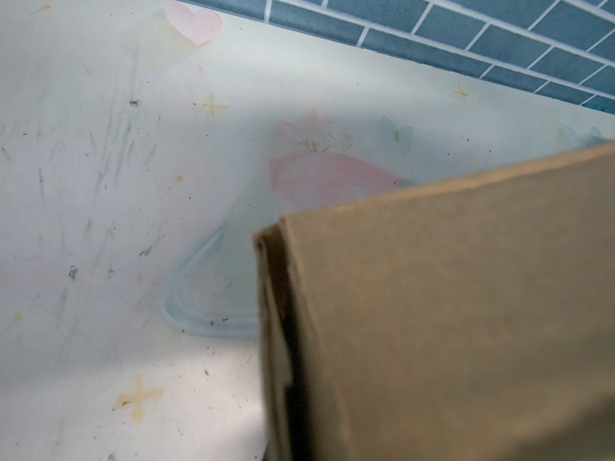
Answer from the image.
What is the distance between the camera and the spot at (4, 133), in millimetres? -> Around 180 millimetres
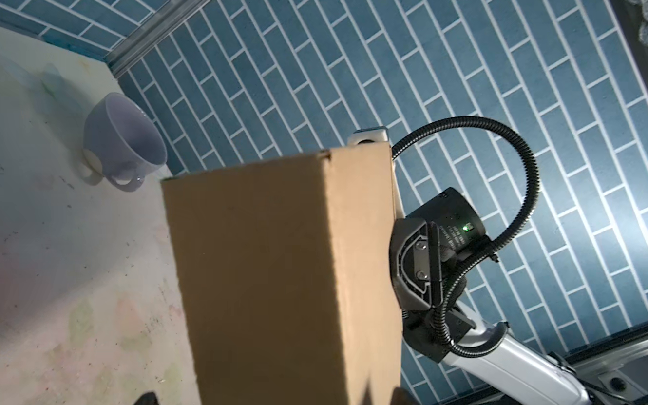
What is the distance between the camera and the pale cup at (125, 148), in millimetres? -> Around 407 millimetres
